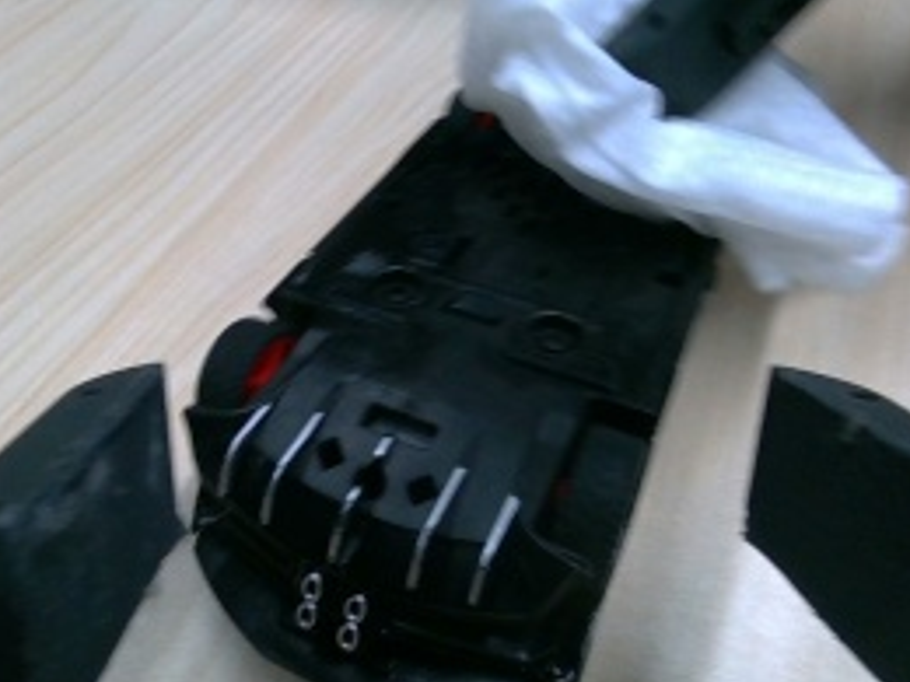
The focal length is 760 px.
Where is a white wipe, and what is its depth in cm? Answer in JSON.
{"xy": [757, 173], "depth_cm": 11.9}
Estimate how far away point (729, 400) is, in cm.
15.5
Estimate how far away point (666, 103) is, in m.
0.13
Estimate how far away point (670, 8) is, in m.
0.12
